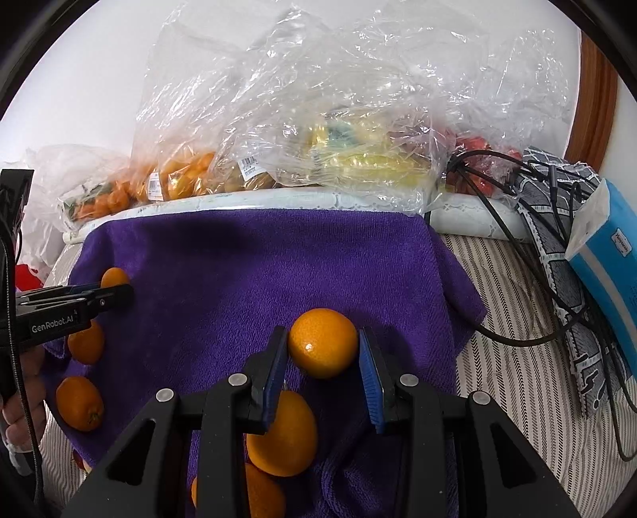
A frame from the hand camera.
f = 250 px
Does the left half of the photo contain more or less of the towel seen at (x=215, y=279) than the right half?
More

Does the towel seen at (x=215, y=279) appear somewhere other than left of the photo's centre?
No

